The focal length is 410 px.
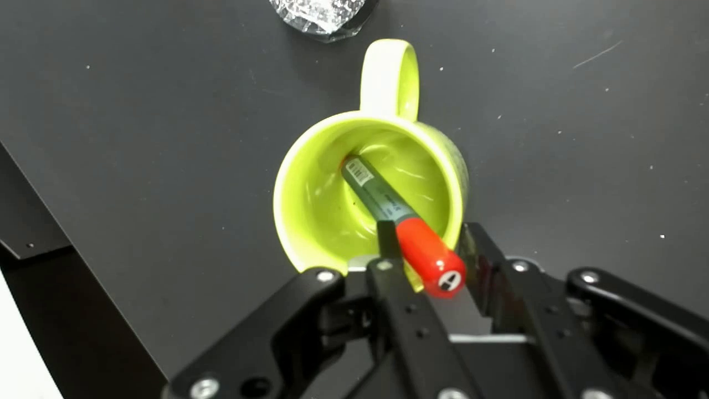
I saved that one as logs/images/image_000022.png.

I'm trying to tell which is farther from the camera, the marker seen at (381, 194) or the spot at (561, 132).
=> The spot at (561, 132).
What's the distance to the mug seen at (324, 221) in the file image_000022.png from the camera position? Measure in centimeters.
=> 21.0cm.
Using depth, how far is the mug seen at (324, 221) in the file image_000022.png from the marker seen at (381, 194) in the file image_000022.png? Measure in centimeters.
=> 3.9cm.
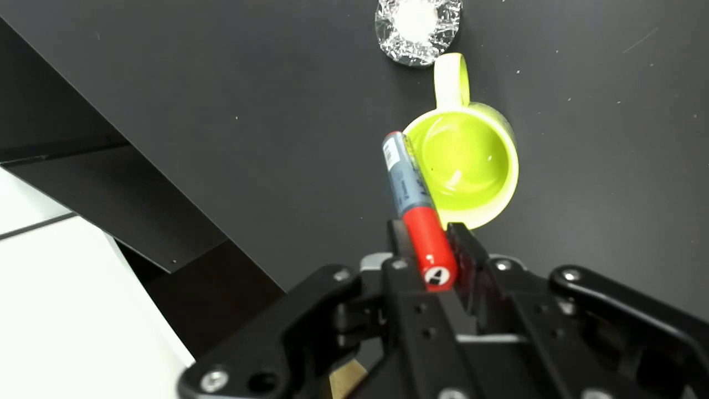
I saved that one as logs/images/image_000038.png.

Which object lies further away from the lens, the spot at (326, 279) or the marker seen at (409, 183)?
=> The marker seen at (409, 183).
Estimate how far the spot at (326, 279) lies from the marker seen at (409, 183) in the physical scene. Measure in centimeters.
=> 9.1cm.
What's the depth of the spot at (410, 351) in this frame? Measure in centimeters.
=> 8.3cm.
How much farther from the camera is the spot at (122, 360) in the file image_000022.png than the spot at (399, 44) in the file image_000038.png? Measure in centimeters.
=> 55.3cm.
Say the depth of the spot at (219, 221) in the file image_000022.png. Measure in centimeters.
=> 32.4cm.
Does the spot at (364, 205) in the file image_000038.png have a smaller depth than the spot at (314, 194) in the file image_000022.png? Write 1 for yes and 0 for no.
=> 0
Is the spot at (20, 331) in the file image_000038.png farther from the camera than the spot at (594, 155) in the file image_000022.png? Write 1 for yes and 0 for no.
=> 1
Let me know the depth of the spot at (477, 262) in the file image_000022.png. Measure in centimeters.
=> 14.5cm.
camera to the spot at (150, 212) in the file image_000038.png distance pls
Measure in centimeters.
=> 88.4cm.
